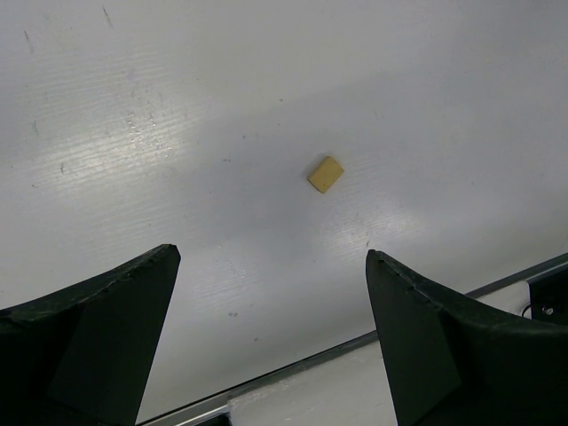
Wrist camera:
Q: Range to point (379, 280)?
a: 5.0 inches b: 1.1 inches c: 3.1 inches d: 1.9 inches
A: a
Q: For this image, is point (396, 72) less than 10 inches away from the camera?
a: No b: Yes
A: a
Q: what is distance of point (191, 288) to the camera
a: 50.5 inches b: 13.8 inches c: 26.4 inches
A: b
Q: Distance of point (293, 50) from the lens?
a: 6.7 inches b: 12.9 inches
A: b
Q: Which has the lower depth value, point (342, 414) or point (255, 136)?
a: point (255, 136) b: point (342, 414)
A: a
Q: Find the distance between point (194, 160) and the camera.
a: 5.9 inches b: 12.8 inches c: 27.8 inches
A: b
